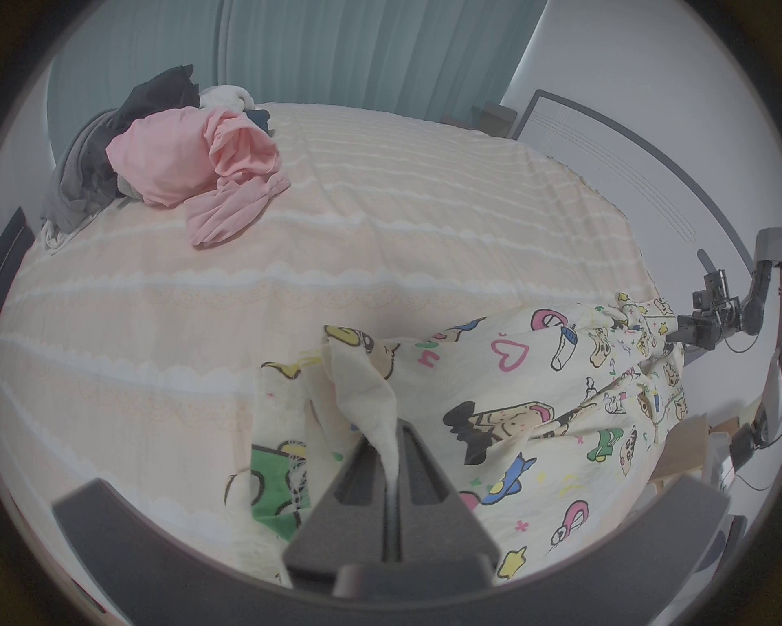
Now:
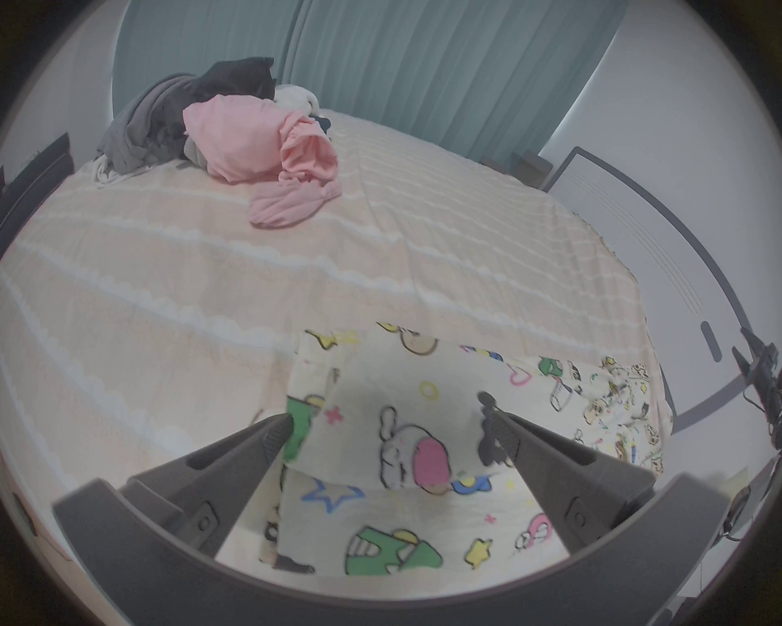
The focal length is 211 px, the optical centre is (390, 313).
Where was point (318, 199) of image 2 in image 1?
[261, 198]
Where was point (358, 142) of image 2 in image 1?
[305, 127]
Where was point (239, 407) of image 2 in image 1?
[218, 467]
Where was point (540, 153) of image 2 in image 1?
[502, 102]
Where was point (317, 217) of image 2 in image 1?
[263, 218]
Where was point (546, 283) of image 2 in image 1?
[536, 234]
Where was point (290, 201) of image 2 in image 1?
[227, 209]
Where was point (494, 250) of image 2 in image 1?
[474, 210]
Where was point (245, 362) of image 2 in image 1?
[211, 415]
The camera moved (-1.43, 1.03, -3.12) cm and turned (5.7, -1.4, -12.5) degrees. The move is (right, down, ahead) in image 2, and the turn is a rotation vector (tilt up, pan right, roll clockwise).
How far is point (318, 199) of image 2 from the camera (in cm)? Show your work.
Same point in image 1: (261, 198)
Lens distortion: too large to triangulate
Depth: about 21.8 cm
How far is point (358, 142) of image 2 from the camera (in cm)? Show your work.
Same point in image 1: (305, 127)
Lens distortion: too large to triangulate
Depth: about 47.5 cm
